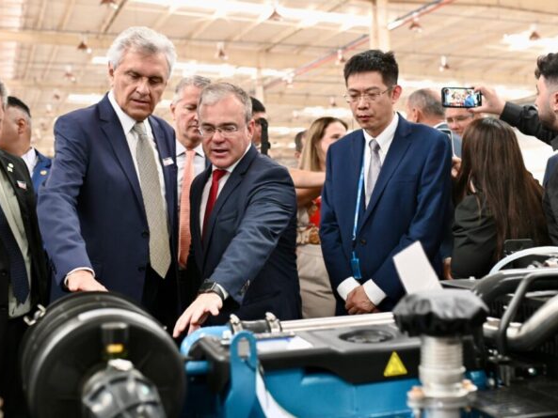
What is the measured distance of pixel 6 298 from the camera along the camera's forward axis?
179 centimetres

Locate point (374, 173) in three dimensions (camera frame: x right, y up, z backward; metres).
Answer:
(0.32, 0.12, -2.17)

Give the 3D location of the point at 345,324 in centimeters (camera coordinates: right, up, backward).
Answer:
(11, -20, -110)

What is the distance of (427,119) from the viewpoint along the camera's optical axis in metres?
3.24

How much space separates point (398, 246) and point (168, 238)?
0.73 m

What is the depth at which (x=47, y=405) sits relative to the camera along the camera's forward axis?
741 mm

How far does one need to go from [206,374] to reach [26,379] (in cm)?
24

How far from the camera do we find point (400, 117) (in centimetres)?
223

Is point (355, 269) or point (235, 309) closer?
point (235, 309)

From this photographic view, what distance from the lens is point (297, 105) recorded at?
14071 millimetres

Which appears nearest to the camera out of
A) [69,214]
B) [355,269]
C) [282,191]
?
[69,214]

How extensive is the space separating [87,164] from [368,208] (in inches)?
35.0

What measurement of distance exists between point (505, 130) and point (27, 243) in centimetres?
158

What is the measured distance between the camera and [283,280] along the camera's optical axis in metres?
1.85

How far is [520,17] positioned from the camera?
27.1ft

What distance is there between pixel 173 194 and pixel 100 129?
297 mm

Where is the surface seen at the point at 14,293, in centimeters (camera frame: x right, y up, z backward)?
(-76, -24, -186)

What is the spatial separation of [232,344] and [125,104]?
1160 millimetres

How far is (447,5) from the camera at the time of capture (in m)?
7.55

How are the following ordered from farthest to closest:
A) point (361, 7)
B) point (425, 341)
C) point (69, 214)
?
point (361, 7) > point (69, 214) > point (425, 341)

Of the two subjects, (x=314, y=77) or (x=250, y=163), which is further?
(x=314, y=77)

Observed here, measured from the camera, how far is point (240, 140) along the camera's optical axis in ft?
6.08

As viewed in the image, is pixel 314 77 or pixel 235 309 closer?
pixel 235 309
